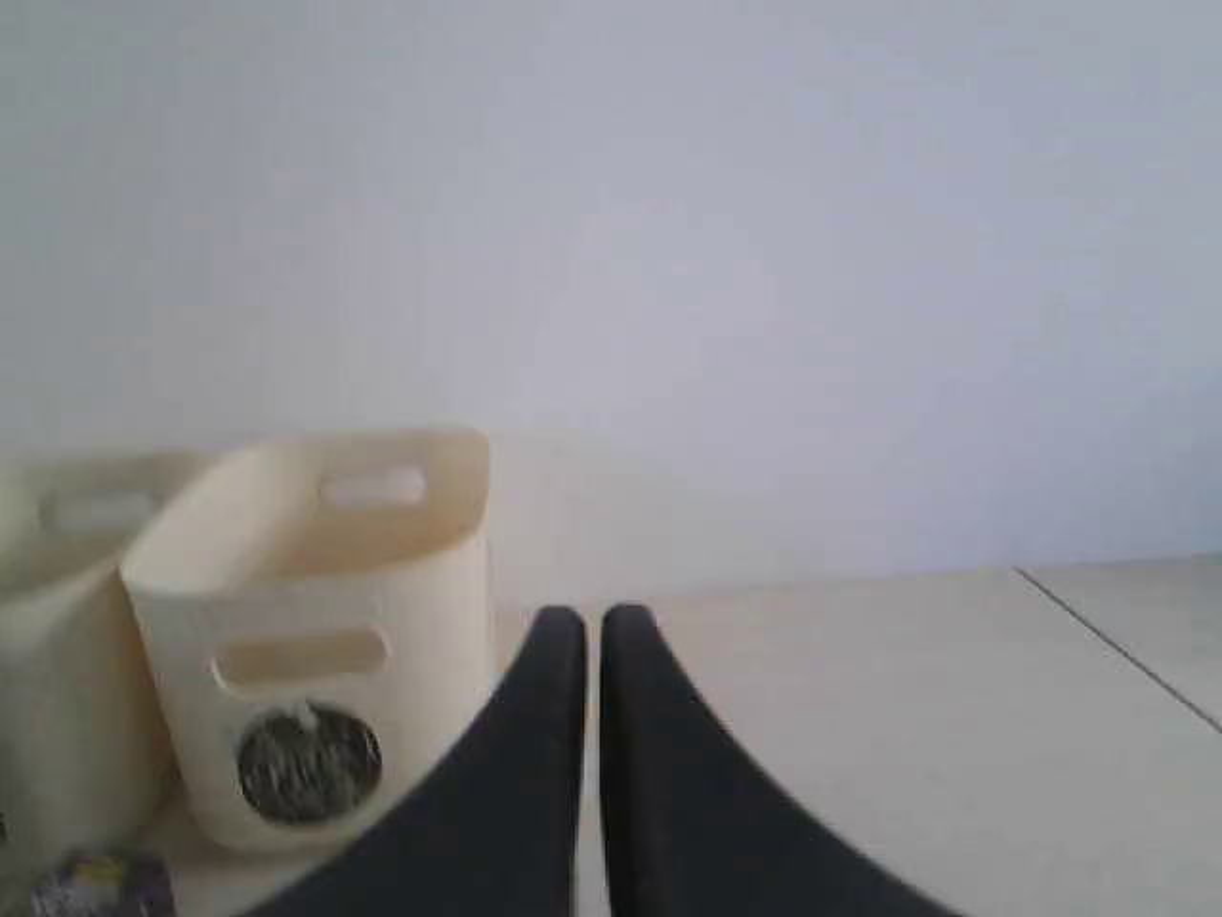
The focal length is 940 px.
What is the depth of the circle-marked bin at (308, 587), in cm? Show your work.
True size ≈ 15.9 cm
Opposite edges: (150, 654), (489, 629)
Size in the image = √((489 − 150)² + (654 − 629)²) = 340 px
Distance from the camera = focal length × true size ÷ size in the image = 940 × 15.9 ÷ 340 = 44.0 cm
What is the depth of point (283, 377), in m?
0.649
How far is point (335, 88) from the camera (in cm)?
59.5
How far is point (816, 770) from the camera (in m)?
0.502
